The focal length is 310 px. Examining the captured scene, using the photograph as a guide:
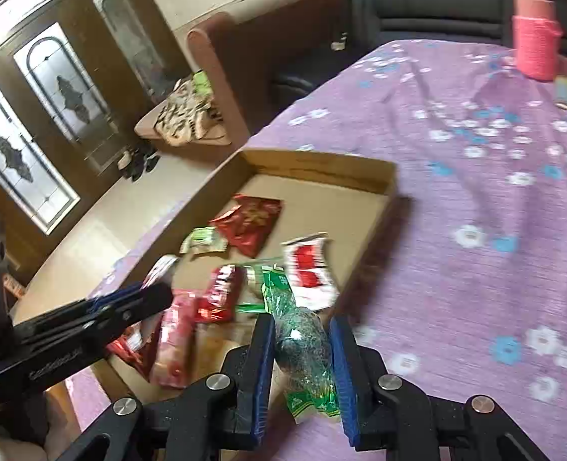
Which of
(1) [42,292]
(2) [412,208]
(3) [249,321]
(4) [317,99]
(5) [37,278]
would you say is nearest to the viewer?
(3) [249,321]

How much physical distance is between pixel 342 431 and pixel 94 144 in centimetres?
325.4

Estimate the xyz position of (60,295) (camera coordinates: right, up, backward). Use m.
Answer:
(-1.815, -0.503, -1.980)

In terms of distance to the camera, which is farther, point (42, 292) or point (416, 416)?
point (42, 292)

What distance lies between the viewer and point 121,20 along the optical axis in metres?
2.277

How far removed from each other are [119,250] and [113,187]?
112.9 centimetres

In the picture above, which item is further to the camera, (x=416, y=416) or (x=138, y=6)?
(x=138, y=6)

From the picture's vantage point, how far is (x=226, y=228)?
30.1 cm

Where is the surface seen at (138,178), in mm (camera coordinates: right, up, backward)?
(-1357, 490, -2641)

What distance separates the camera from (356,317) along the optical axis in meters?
0.225

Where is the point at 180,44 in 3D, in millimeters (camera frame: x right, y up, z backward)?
(-1144, 2038, -2811)

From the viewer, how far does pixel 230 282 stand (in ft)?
0.874

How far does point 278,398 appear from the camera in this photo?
189 millimetres

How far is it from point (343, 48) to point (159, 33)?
2.362 metres

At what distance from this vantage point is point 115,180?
2.865 meters

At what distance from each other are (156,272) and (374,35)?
160.6 cm

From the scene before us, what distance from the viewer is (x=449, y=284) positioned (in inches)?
8.32

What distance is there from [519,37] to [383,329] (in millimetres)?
519

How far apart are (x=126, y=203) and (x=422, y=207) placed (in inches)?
103.90

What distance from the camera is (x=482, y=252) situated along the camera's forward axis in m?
0.215

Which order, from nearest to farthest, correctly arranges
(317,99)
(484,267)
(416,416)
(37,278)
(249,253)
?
(416,416), (484,267), (249,253), (317,99), (37,278)

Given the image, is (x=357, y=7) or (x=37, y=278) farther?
(x=37, y=278)

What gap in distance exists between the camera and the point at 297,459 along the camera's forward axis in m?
0.167
